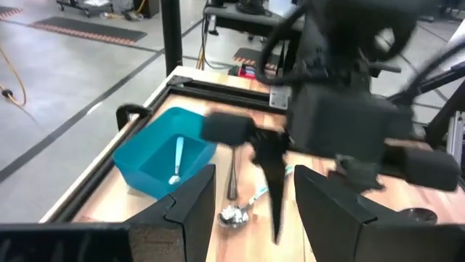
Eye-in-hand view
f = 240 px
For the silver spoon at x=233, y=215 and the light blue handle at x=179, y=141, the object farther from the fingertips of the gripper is the light blue handle.
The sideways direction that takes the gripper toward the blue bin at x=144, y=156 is left.
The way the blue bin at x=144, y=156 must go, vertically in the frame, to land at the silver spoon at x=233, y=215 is down.
